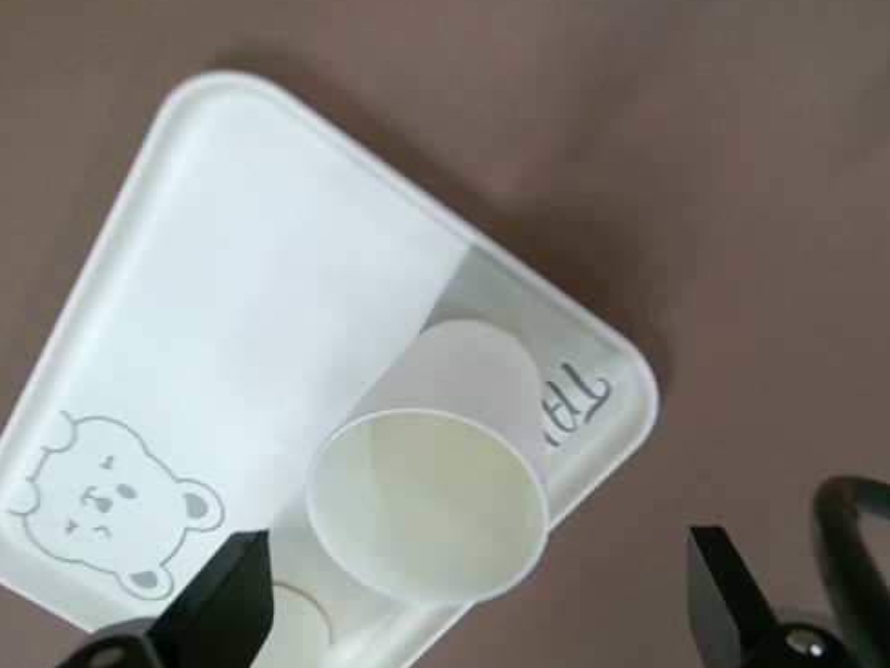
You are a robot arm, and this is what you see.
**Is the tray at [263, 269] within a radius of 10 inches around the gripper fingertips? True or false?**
True.

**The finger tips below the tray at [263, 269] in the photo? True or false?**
True.

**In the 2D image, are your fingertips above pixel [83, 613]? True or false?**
True.

